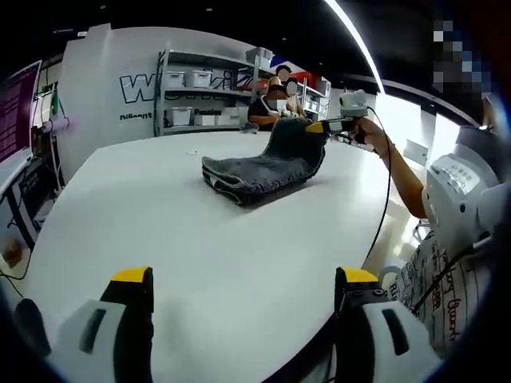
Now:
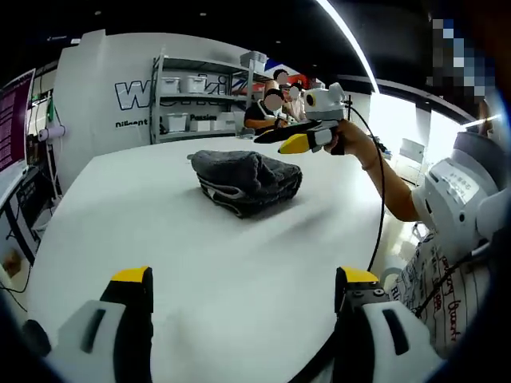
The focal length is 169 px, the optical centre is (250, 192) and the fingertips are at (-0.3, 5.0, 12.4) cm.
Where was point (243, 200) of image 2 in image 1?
[244, 190]
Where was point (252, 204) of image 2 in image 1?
[254, 194]
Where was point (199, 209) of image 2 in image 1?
[202, 199]
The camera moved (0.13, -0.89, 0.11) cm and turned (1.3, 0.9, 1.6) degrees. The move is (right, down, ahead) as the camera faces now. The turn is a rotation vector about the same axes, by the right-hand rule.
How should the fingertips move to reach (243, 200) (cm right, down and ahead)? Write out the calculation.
In image 1: (244, 190)
Lens distortion: small
With the camera's turn undone = (244, 190) rotated by (-1.3, -0.9, -1.6) degrees = (241, 194)
Shift in y = 194 - 200 = -6 px, too small to triangulate
Depth by eye ≈ 27.0 cm
Right of the camera = (x - centre x) × depth / focal length = (243 - 250) × 27.0 / 169 = -1.1 cm
Down from the camera = (y - centre y) × depth / focal length = (200 - 192) × 27.0 / 169 = 1.3 cm
From the fingertips = (right, down, depth) - fingertips = (-1.1, 1.3, 27.0) - (-0.3, 5.0, 12.4) = (-0.8, -3.7, 14.6) cm
Between the fingers? no
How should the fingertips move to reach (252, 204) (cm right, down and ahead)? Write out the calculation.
In image 1: (254, 194)
Lens distortion: small
With the camera's turn undone = (254, 194) rotated by (-1.3, -0.9, -1.6) degrees = (251, 198)
Shift in y = 198 - 204 = -6 px, too small to triangulate
Depth by eye ≈ 28.4 cm
Right of the camera = (x - centre x) × depth / focal length = (252 - 250) × 28.4 / 169 = 0.3 cm
Down from the camera = (y - centre y) × depth / focal length = (204 - 192) × 28.4 / 169 = 2.0 cm
From the fingertips = (right, down, depth) - fingertips = (0.3, 2.0, 28.4) - (-0.3, 5.0, 12.4) = (0.6, -3.0, 16.0) cm
Between the fingers? no
